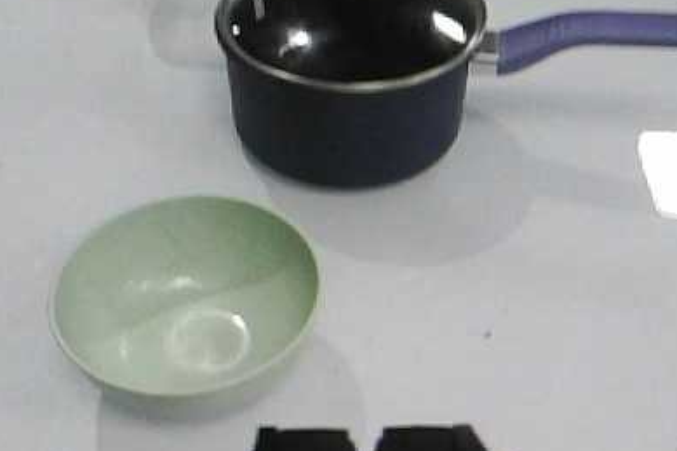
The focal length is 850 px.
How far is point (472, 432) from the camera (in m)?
0.113
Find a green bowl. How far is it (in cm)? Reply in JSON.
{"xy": [183, 305], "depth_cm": 49.5}
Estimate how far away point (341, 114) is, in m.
0.512
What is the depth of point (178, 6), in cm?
68.9
